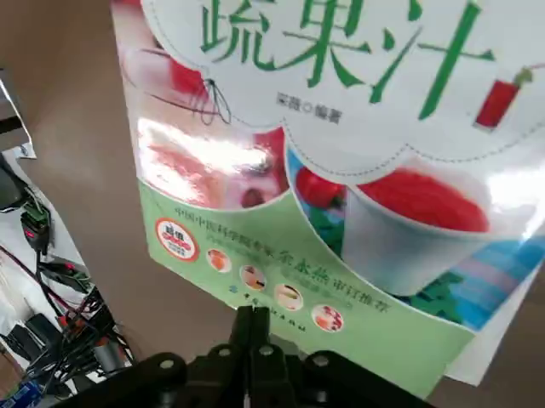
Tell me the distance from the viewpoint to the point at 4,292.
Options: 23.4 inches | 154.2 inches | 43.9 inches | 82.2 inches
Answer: 23.4 inches
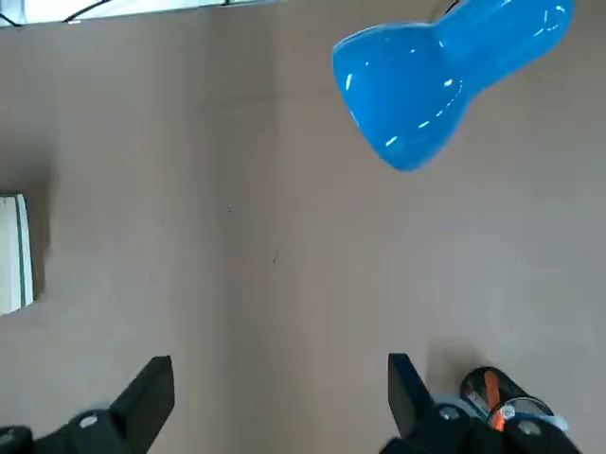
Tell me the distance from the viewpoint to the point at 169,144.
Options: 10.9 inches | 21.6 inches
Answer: 21.6 inches
